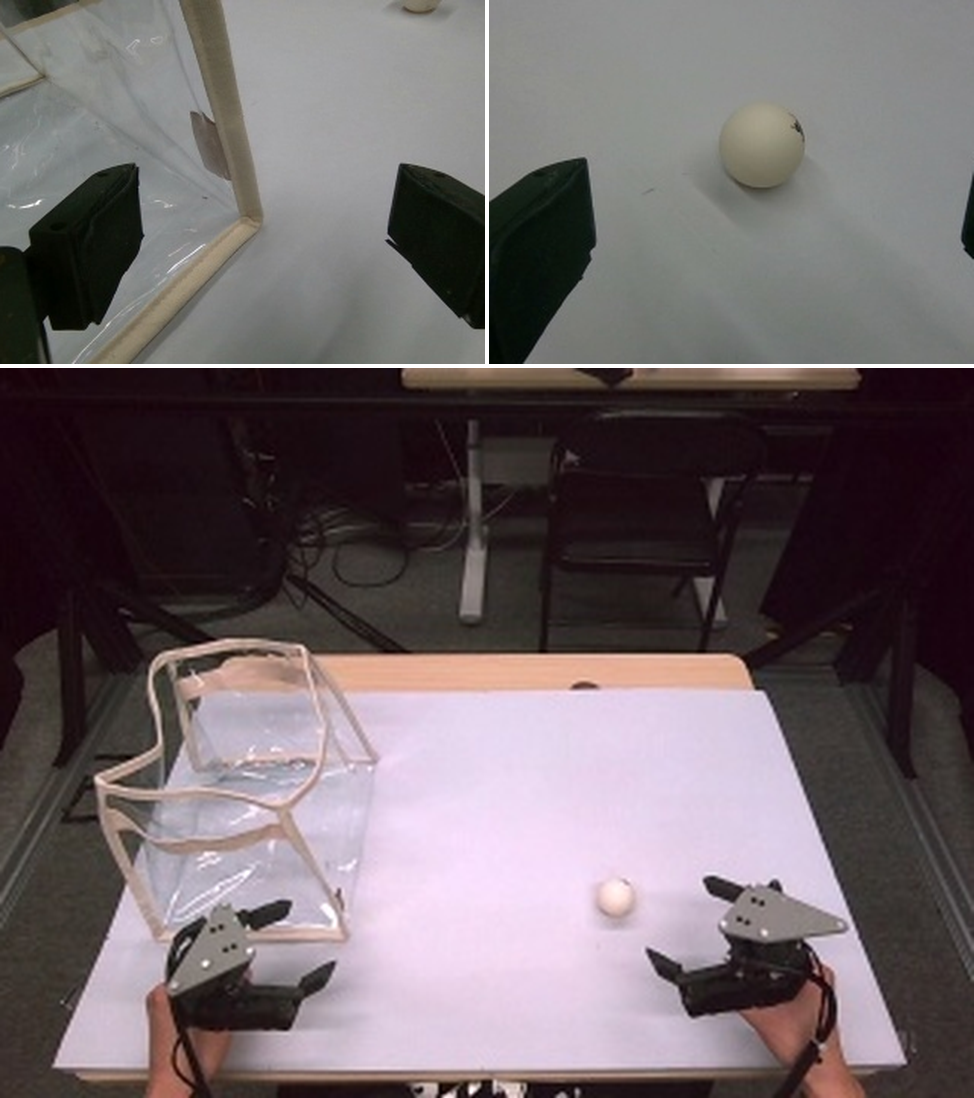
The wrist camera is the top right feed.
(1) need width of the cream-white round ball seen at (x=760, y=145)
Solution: roughly 3.8 cm
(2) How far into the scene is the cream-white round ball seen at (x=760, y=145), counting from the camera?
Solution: roughly 16.4 cm
